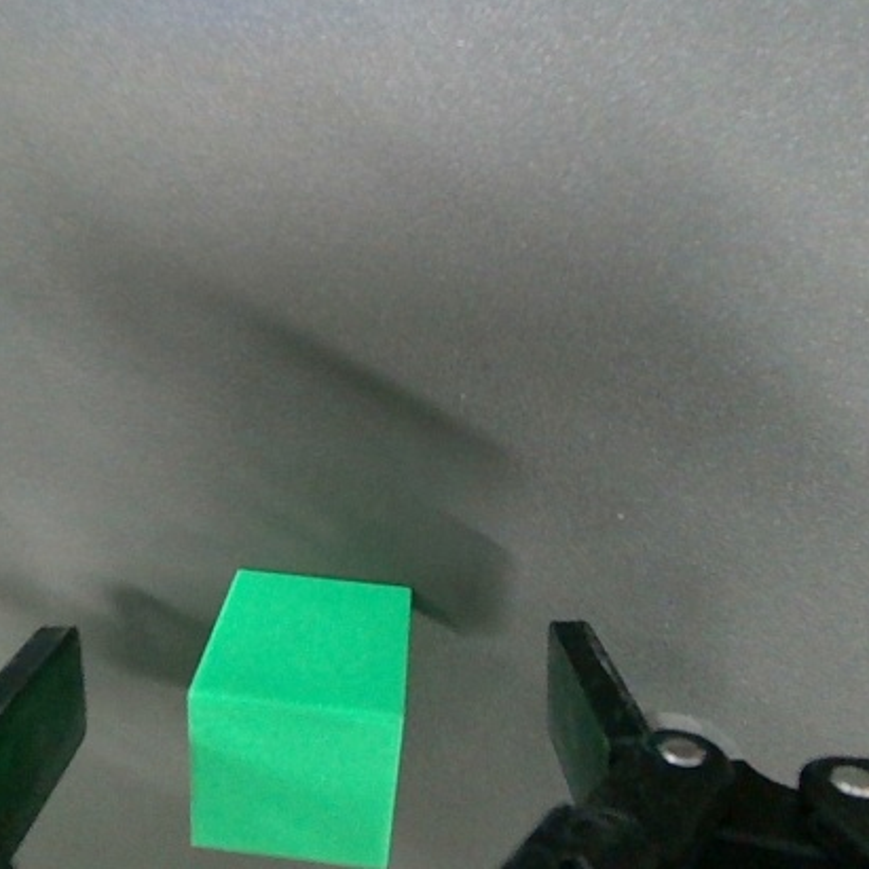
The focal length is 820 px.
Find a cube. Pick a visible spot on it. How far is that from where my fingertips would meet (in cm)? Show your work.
Where the fingertips would meet: at (318, 680), depth ~ 16.4 cm
Cube: at (303, 730), depth ~ 13.3 cm
Ahead = object depth - fingertip depth = 13.3 - 16.4 = -3.1 cm
Right of the fingertips ~ -0.1 cm
Down from the fingertips ~ -0.4 cm
Total distance = sqrt(ahead**2 + right**2 + down**2) = sqrt((-3.1)**2 + (-0.1)**2 + (-0.4)**2) = 3.1 cm
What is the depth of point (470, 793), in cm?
17.5
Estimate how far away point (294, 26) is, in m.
0.123
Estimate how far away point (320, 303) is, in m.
0.139
